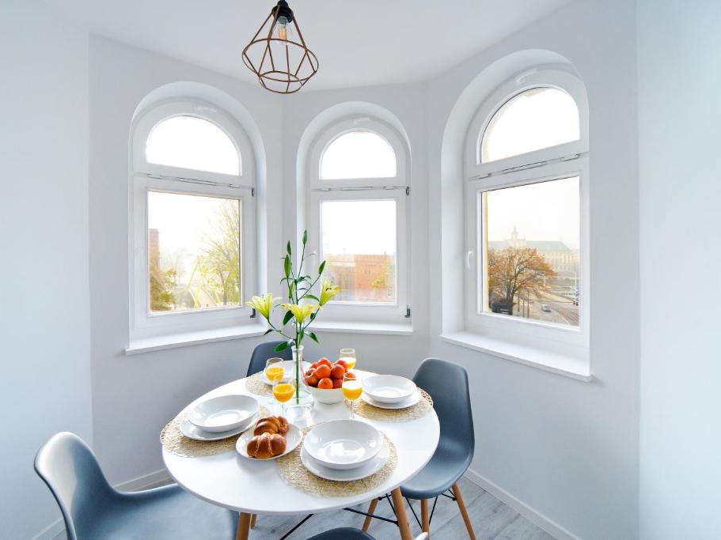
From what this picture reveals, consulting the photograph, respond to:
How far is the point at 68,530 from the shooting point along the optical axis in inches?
35.6

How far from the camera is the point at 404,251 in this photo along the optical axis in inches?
106

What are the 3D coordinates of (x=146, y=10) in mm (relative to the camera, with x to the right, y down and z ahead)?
(-1090, -1318, 1714)

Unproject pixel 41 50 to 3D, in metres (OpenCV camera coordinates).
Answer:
(-1.58, -1.08, 1.66)

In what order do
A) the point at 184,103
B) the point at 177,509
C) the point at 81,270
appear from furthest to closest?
the point at 184,103 → the point at 81,270 → the point at 177,509

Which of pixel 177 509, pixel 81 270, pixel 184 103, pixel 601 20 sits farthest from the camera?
pixel 184 103

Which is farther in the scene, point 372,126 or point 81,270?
point 372,126

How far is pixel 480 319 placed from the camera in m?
2.38

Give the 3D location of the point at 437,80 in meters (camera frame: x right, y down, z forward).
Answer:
(0.54, -1.32, 2.39)

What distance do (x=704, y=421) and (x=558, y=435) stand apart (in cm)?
63

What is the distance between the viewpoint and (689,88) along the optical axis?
4.04 feet

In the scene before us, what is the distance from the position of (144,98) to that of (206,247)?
1.01 metres

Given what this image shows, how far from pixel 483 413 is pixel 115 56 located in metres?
3.05

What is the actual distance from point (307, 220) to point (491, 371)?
5.74 feet

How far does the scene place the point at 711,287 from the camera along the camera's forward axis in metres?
1.19

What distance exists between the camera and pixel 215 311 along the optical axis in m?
2.56

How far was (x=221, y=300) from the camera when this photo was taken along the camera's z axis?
262 centimetres

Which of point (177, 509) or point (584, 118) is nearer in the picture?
point (177, 509)

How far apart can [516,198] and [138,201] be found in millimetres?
2471

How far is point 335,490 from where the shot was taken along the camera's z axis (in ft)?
3.12

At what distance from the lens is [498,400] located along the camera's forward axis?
6.61ft

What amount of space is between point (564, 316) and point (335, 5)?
2046mm

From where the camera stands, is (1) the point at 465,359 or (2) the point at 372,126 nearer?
(1) the point at 465,359
